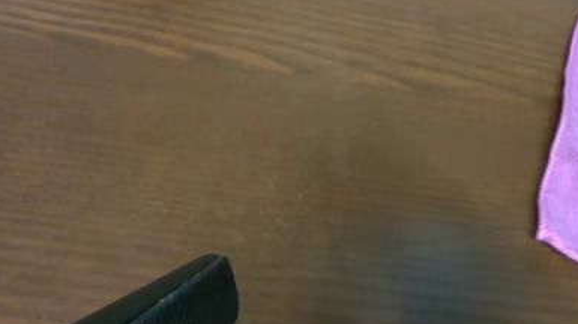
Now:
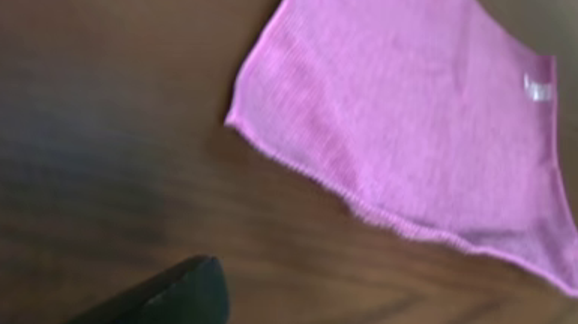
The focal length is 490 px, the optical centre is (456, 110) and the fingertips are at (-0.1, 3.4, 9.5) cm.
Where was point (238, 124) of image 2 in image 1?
[548, 238]
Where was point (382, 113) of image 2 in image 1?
out of view
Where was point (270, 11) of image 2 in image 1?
[553, 132]
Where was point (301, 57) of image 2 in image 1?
out of view
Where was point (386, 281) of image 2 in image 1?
out of view
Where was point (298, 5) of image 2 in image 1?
[574, 119]
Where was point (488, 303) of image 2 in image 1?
out of view
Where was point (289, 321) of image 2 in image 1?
out of view
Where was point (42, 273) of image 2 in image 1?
out of view
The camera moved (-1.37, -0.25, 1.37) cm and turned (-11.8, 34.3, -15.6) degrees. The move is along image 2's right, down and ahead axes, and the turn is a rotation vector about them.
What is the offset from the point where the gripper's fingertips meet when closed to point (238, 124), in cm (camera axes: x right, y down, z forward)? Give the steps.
Same point in image 1: (548, 238)
Lens distortion: small, but there's too little parallax to triangulate reliably
Depth by eye ≈ 23.6 cm
Right of the camera = (x - centre x) × depth / focal length = (238 - 456) × 23.6 / 490 = -10.5 cm
Down from the camera = (y - centre y) × depth / focal length = (124 - 110) × 23.6 / 490 = 0.7 cm
Offset = (right, down, depth) - fingertips = (-10.5, 0.7, 23.6) - (-0.1, 3.4, 9.5) = (-10.4, -2.7, 14.1) cm
Between the fingers? no
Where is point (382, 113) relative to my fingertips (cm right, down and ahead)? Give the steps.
Same point in image 1: out of view, so can't triangulate
Depth by eye ≈ 32.6 cm
Right of the camera = (x - centre x) × depth / focal length = (382 - 456) × 32.6 / 490 = -4.9 cm
Down from the camera = (y - centre y) × depth / focal length = (113 - 110) × 32.6 / 490 = 0.2 cm
Offset = (right, down, depth) - fingertips = (-4.9, 0.2, 32.6) - (-0.1, 3.4, 9.5) = (-4.8, -3.2, 23.1) cm
Between the fingers? no
